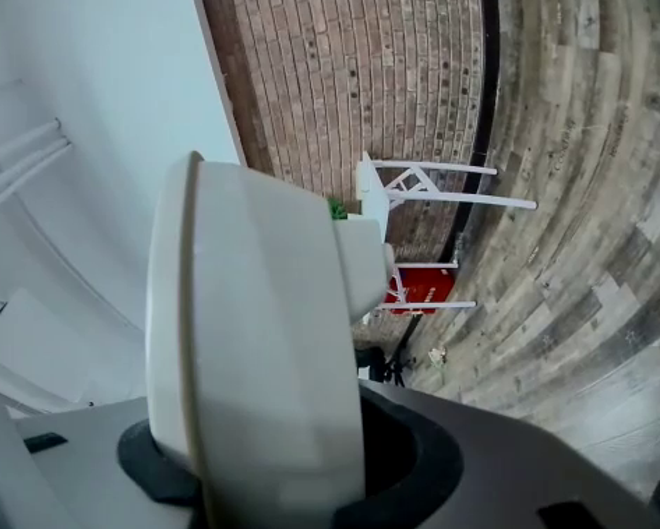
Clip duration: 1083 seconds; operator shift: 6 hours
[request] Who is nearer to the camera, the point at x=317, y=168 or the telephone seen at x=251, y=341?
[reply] the telephone seen at x=251, y=341
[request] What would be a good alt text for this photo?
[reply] A sideways view of a room with a large cream object close to the camera, white-legged furniture and a brick-patterned wall behind it.
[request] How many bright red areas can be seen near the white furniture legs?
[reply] Just one
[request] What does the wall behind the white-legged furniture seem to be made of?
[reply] It seems to be made of brick, or something with a brick pattern.
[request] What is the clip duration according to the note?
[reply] The clip duration is 1083 seconds.
